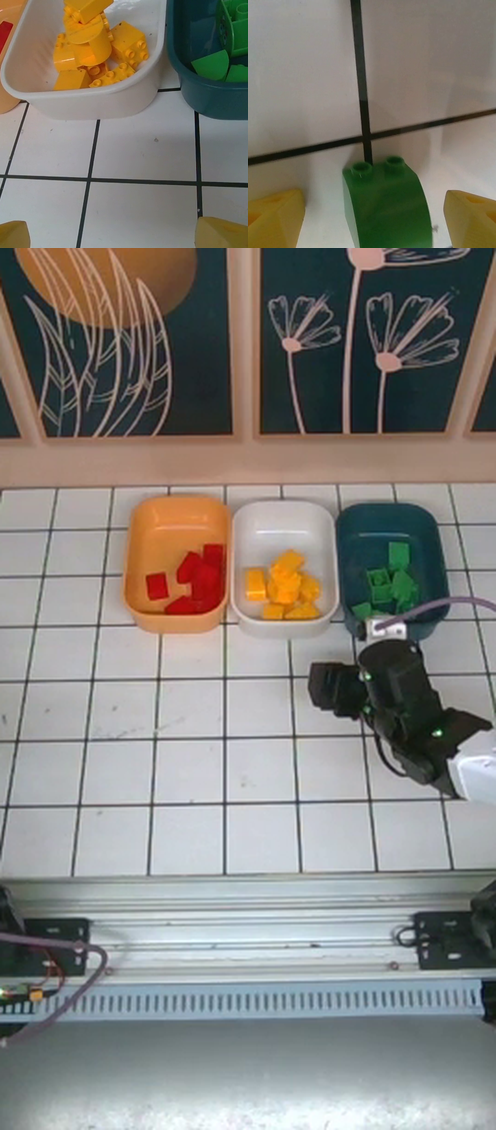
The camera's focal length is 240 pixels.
What advance is still needed to bring the fingertips level with the white bin at (32, 74)? A rough figure will do. Answer: About 9 inches
Shift needed to aim at the white bin at (32, 74), excluding any forward motion? A rough figure will do. Answer: Left: 3 inches, up: 1 inch
